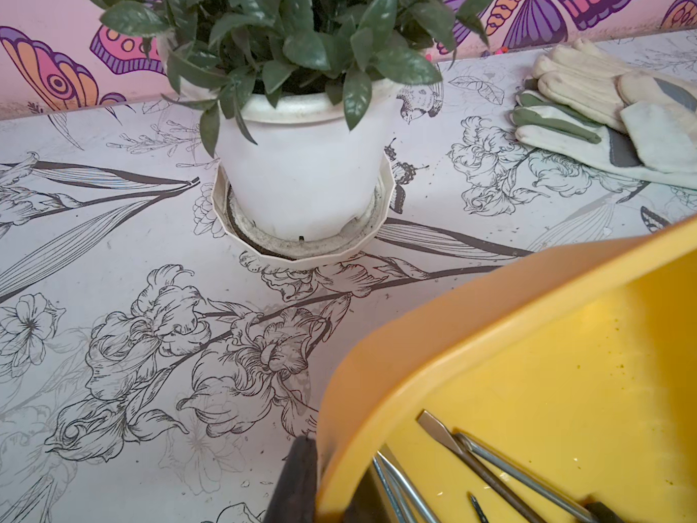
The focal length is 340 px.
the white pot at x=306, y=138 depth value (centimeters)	20
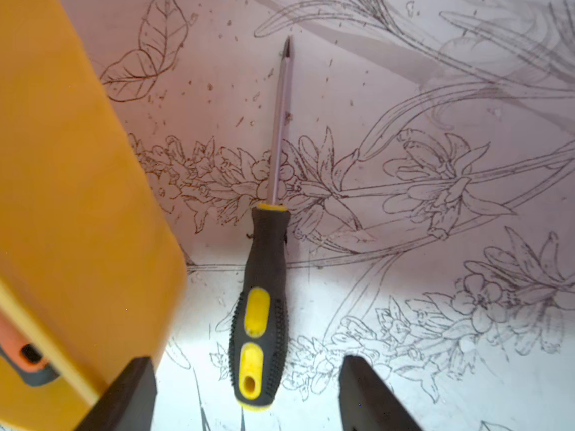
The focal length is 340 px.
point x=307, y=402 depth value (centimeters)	17
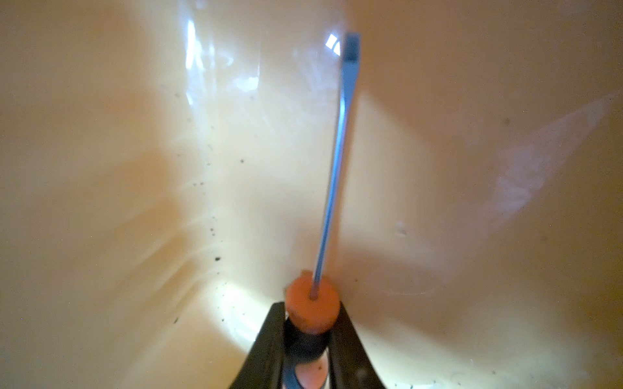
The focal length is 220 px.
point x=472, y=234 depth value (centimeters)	7
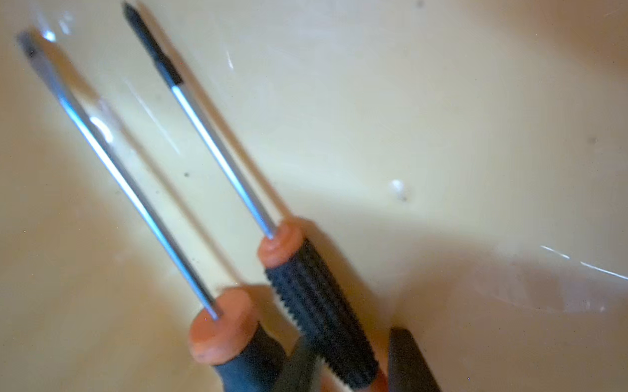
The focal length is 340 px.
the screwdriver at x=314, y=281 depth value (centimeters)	8
